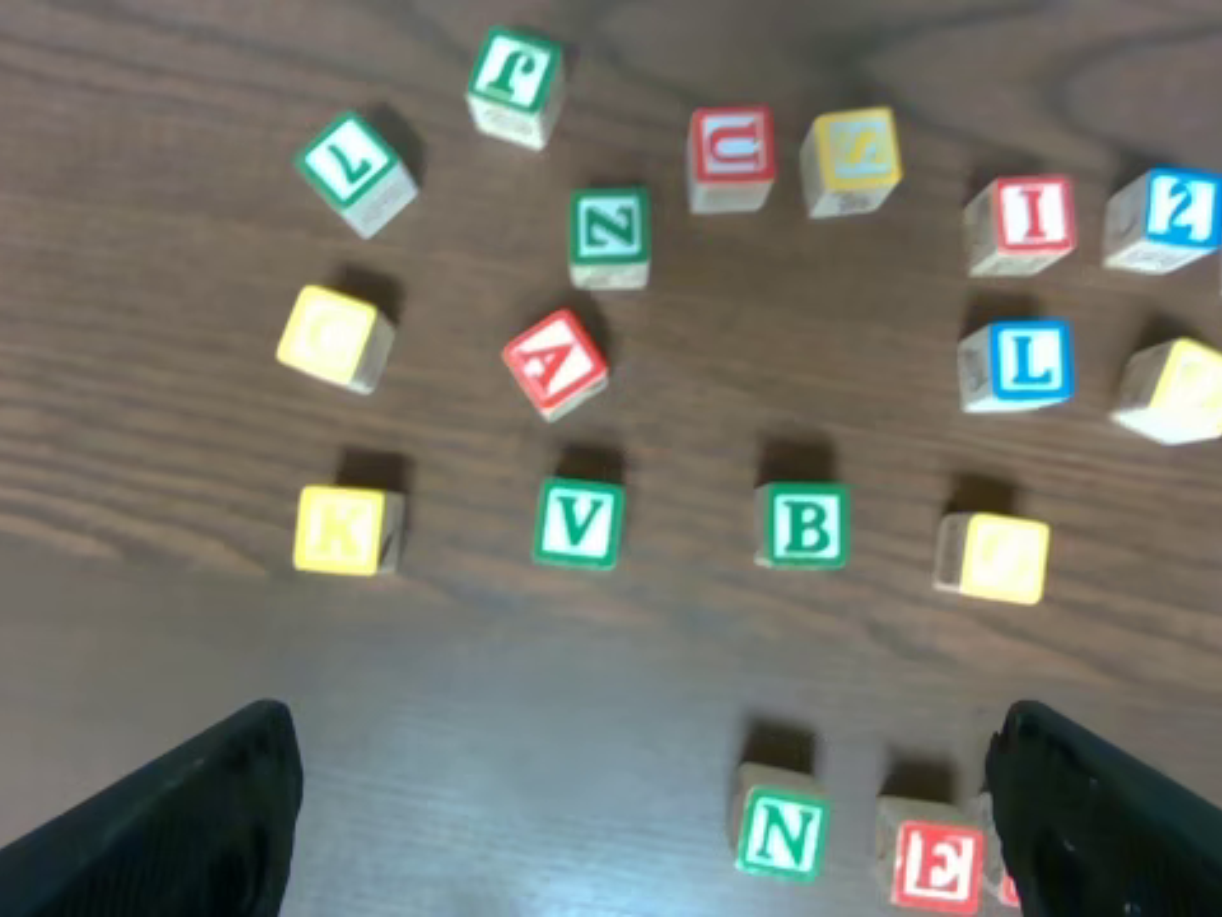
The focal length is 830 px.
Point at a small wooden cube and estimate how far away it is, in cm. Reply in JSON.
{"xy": [352, 166], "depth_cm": 31.1}
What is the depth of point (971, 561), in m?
0.303
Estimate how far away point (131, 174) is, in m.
0.340
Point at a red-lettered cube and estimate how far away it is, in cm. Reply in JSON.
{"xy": [556, 360], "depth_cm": 30.6}
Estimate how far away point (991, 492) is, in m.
0.335
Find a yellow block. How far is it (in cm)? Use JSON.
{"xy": [334, 319], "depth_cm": 30.6}
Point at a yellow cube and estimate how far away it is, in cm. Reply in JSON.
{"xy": [991, 546], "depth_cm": 30.3}
